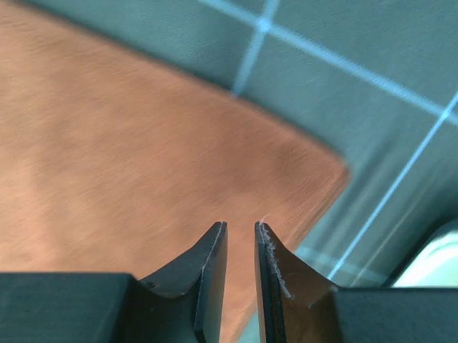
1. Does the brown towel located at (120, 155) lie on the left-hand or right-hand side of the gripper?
Easy: left.
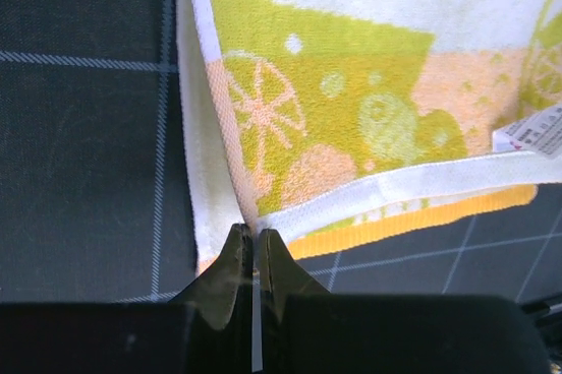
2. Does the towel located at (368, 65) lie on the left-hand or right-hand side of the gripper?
Easy: right.
